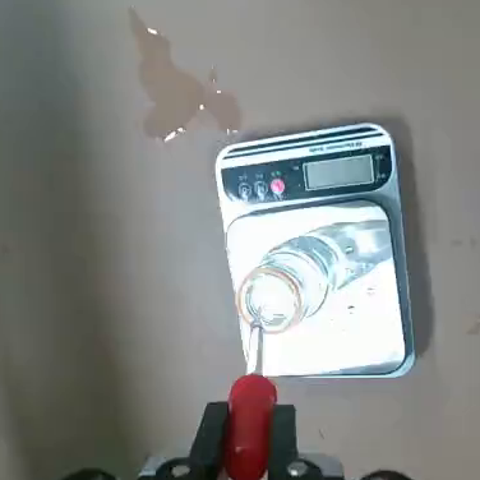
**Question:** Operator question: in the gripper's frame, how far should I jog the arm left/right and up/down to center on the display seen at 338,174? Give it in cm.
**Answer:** Go 5.3 cm right and 9.0 cm up.

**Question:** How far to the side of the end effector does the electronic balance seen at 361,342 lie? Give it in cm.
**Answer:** Around 7.3 cm right.

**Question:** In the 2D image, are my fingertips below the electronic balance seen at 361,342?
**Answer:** Yes.

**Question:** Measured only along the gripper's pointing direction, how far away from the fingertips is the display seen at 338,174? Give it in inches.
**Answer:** I'd say 9.5 in.

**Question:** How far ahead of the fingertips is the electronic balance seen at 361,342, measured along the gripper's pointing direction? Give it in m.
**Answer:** Approx. 0.238 m.

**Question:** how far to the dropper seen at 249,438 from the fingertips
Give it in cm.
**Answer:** I estimate 2.1 cm.

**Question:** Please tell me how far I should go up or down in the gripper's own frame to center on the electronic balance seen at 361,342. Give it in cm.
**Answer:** The gripper should go 4.3 cm down.

